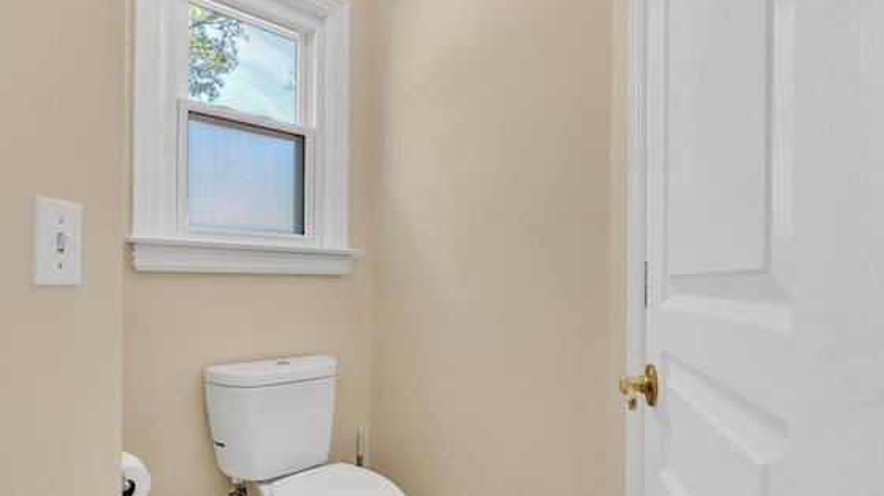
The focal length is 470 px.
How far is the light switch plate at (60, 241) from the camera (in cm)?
58.3
